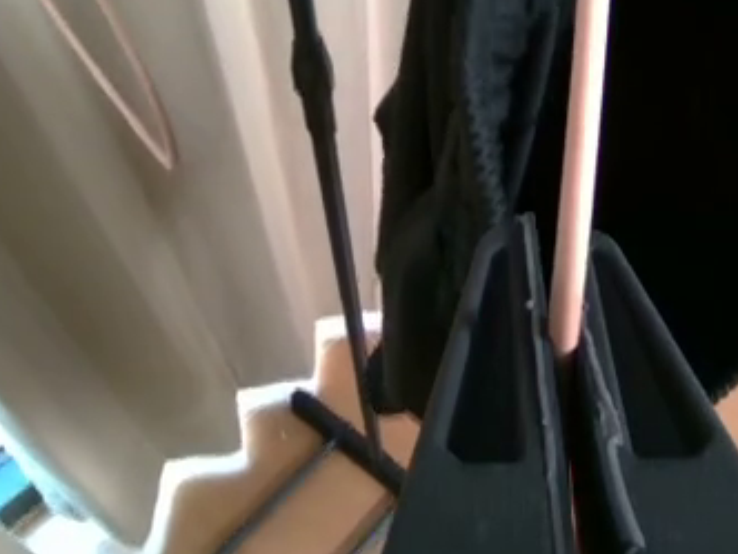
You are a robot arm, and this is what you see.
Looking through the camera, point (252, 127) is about 900 millimetres away.
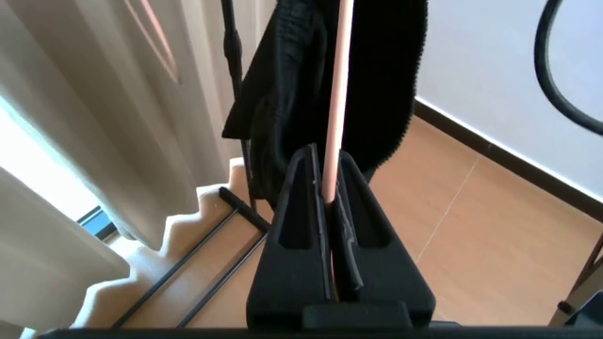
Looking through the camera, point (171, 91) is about 804 millimetres away.
